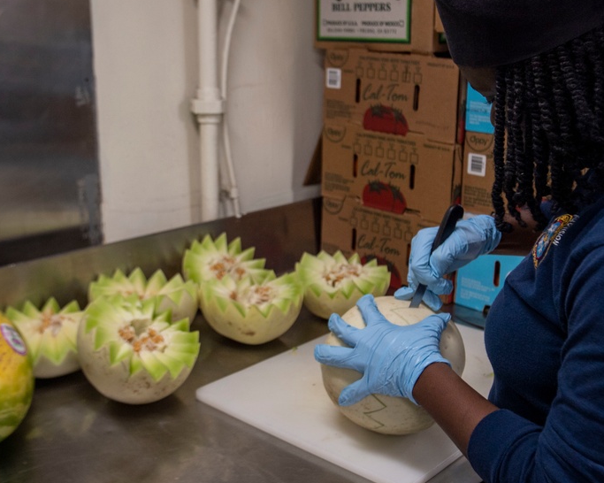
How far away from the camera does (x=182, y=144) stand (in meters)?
2.10

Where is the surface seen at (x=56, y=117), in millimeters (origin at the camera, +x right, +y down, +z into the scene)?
(-567, -288, 1809)

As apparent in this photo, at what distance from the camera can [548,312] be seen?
976 millimetres

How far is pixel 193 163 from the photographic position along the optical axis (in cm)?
214

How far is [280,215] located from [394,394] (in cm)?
114

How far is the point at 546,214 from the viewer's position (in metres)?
1.44

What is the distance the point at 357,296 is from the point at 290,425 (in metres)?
0.50

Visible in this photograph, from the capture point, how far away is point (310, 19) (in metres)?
2.34

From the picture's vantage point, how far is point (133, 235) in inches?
80.3

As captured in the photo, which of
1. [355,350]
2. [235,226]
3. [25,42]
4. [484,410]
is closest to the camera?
[484,410]

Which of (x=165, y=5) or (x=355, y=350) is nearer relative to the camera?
(x=355, y=350)

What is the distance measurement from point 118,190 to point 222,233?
0.29 metres

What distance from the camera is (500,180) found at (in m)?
0.99

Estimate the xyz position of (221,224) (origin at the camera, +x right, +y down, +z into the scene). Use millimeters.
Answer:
(-211, -46, 2047)

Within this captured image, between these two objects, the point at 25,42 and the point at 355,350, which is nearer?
the point at 355,350

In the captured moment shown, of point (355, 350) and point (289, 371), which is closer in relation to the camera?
point (355, 350)

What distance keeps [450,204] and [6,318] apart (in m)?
1.10

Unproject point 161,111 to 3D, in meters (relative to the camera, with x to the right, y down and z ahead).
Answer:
(-0.37, -0.34, 2.03)

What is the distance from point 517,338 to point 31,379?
2.76 ft

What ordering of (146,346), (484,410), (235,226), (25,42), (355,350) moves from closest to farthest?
(484,410) < (355,350) < (146,346) < (25,42) < (235,226)

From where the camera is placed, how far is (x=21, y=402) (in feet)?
4.34

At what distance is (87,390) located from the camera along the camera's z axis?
1548mm

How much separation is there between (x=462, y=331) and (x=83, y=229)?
0.95 m
